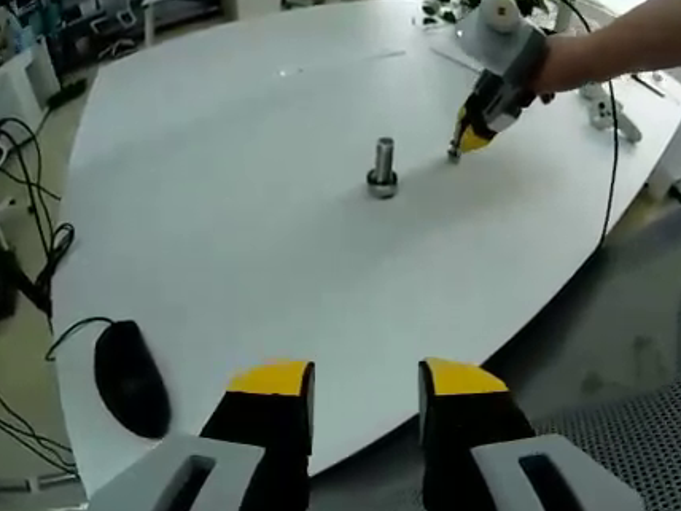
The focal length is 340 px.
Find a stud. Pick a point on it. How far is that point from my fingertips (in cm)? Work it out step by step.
Where the fingertips would meet: pixel (354, 343), depth: about 12.4 cm
Stud: pixel (382, 167), depth: about 35.9 cm
Ahead = object depth - fingertip depth = 35.9 - 12.4 = 23.5 cm
Right of the fingertips: about 2.6 cm
Down from the fingertips: about -9.9 cm
Distance = sqrt(ahead^2 + right^2 + down^2) = sqrt(23.5^2 + 2.6^2 + (-9.9)^2) = 25.6 cm
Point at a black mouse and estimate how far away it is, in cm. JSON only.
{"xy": [131, 384], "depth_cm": 20.6}
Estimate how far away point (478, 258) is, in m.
0.33
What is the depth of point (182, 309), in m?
0.28
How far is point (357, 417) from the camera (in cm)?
22.3
